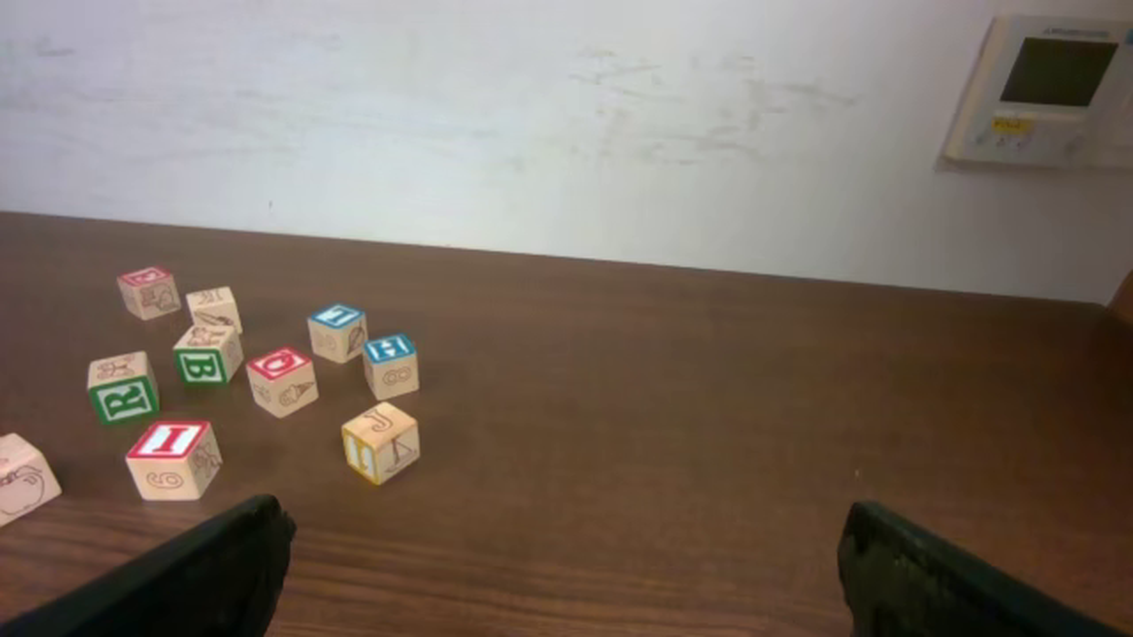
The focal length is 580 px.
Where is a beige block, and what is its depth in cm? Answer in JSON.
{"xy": [383, 441], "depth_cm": 31.4}
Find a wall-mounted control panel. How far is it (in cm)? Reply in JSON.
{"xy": [1045, 89], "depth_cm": 51.1}
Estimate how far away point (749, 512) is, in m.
0.328
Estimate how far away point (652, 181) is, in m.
0.586
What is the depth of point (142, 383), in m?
0.354
